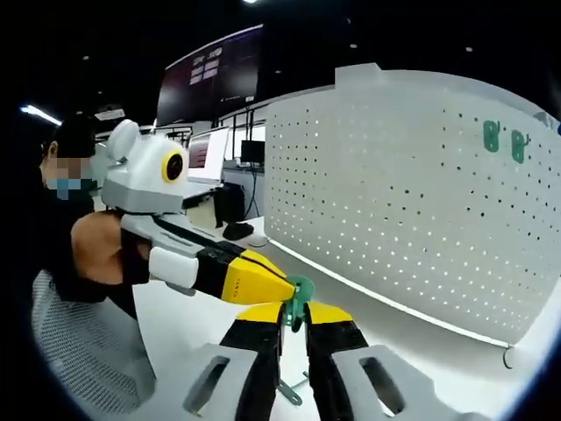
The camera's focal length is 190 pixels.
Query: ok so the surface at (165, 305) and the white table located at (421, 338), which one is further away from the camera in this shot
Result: surface at (165, 305)
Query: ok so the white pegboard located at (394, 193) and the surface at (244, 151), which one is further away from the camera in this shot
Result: surface at (244, 151)
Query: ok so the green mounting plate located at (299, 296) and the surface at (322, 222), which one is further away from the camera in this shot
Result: surface at (322, 222)
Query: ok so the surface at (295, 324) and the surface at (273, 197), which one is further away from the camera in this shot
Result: surface at (273, 197)
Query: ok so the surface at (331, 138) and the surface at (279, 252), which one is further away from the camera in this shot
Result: surface at (279, 252)
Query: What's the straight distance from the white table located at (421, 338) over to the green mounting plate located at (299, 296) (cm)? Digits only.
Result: 26.1
